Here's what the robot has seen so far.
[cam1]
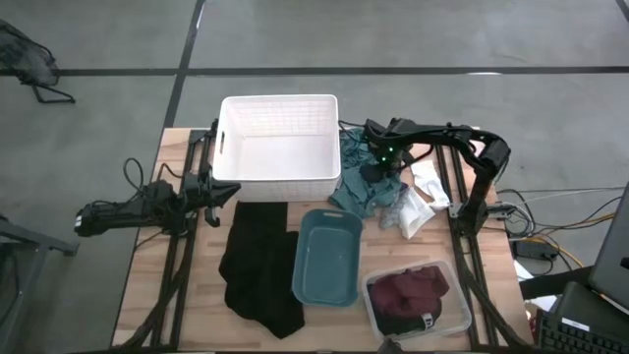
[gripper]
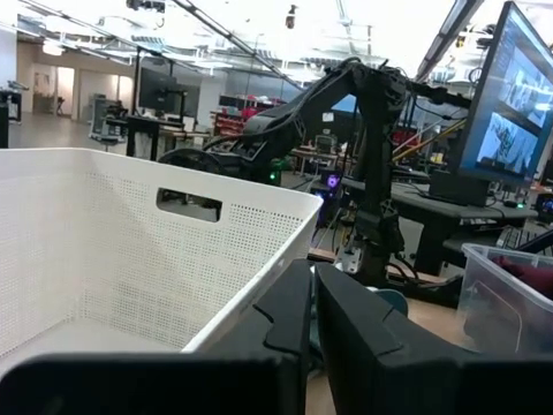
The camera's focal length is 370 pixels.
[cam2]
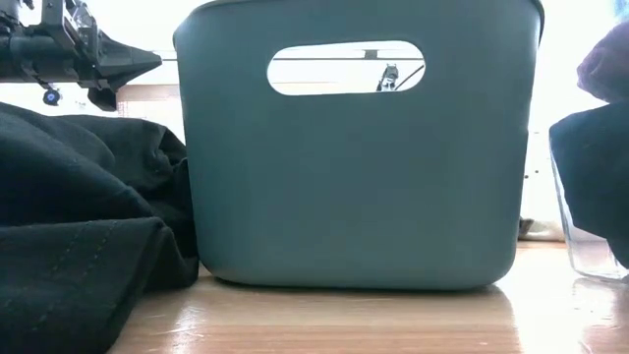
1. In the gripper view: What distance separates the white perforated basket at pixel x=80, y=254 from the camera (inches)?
17.4 inches
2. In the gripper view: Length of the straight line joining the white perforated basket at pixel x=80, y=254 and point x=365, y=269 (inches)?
19.4 inches
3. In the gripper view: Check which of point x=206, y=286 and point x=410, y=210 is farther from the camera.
Point x=410, y=210
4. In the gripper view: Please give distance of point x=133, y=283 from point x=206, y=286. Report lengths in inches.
3.8 inches
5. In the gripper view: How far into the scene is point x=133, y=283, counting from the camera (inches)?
17.5 inches
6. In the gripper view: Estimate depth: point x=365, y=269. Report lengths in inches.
28.2 inches
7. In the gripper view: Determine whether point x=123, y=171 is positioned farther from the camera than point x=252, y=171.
No
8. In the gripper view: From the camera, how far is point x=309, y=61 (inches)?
198.9 inches
